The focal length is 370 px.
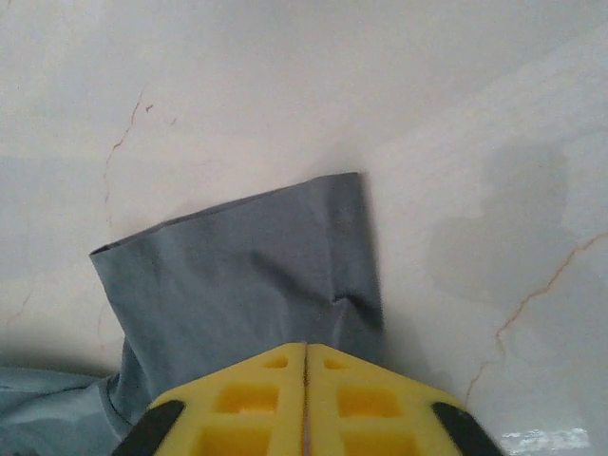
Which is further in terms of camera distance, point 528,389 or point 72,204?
point 72,204

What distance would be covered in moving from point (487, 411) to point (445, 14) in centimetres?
16.7

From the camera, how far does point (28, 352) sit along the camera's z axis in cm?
35.7

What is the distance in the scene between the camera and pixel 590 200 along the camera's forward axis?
0.438 feet

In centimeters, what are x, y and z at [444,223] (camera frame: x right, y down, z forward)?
(6.1, -0.2, 15.9)

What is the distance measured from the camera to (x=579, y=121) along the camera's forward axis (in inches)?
5.20

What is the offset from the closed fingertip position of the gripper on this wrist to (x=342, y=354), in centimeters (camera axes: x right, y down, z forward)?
(0.8, -0.5, -1.1)

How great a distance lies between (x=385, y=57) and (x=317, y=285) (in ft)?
0.366

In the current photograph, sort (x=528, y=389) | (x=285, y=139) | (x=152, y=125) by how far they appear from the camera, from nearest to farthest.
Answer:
(x=528, y=389) → (x=285, y=139) → (x=152, y=125)

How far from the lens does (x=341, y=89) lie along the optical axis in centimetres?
17.3

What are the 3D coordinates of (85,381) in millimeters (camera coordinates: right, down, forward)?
(-173, 123, 296)

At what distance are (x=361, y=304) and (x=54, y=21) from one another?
0.972 ft

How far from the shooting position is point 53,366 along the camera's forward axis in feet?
1.106

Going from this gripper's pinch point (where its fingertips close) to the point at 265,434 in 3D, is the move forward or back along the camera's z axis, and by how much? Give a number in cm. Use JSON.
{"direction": "back", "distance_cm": 3.6}

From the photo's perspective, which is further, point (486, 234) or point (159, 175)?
point (159, 175)

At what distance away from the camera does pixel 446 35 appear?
0.489ft

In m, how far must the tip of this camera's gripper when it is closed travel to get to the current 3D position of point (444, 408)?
0.039

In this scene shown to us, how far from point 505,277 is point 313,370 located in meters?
0.110

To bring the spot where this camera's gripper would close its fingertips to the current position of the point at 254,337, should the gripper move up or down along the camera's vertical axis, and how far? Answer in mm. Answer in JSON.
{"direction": "down", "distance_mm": 30}

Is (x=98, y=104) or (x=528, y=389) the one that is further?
(x=98, y=104)

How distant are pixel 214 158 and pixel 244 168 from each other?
0.073 ft

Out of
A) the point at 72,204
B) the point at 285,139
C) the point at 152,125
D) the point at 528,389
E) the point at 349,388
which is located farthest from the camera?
the point at 72,204

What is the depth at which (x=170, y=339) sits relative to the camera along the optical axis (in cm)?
25.0

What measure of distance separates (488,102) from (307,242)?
0.333ft

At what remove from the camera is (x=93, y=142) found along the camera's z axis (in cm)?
26.7

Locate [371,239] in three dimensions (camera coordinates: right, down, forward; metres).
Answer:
(0.033, 0.006, 0.176)

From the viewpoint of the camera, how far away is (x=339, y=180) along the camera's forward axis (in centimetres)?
17.4
